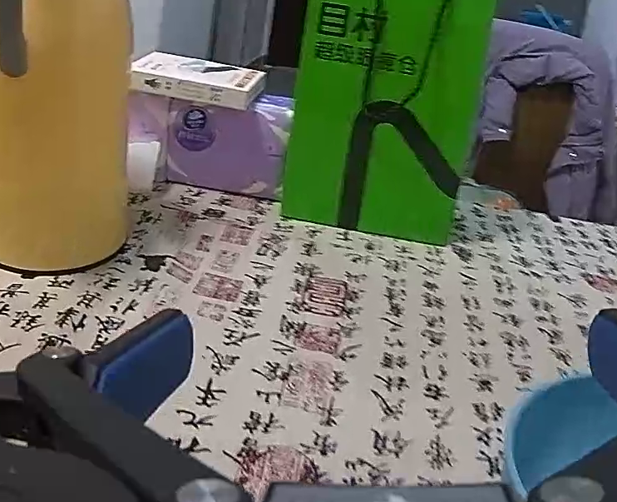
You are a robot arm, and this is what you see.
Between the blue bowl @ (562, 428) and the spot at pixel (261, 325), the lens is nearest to the blue bowl @ (562, 428).
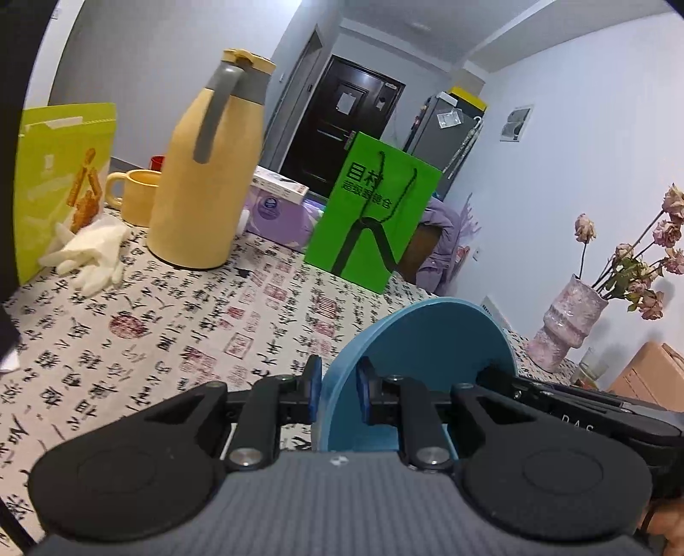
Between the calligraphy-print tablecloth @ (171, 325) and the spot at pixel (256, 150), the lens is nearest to the calligraphy-print tablecloth @ (171, 325).
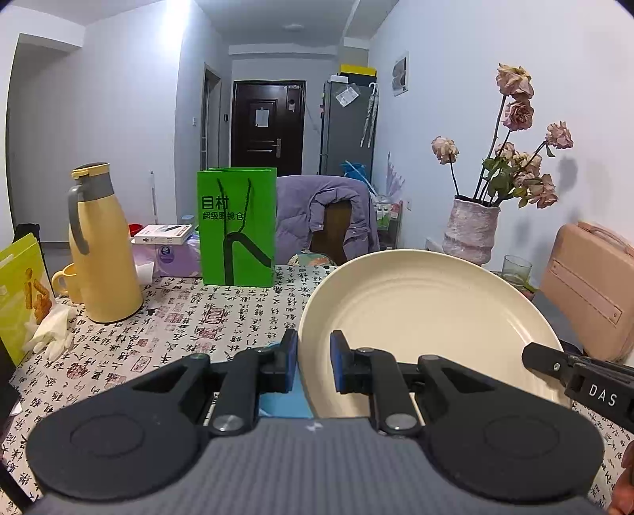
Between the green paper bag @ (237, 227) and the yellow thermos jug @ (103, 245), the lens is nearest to the yellow thermos jug.
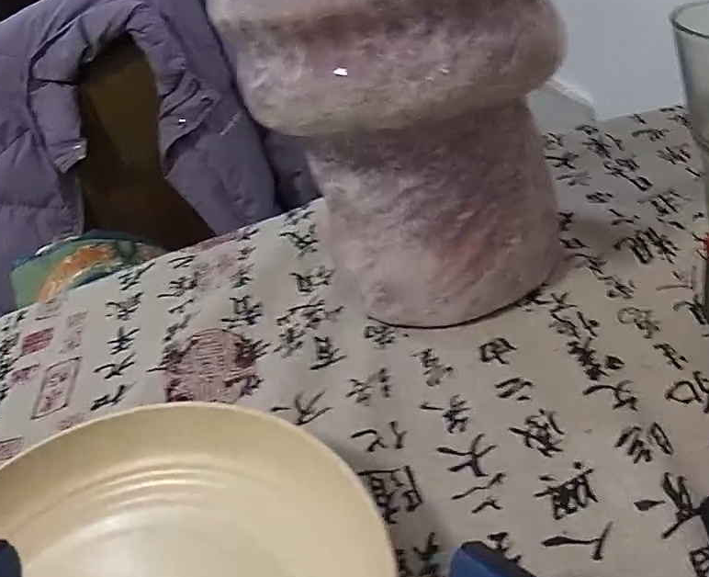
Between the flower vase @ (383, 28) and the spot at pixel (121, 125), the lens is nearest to the flower vase @ (383, 28).
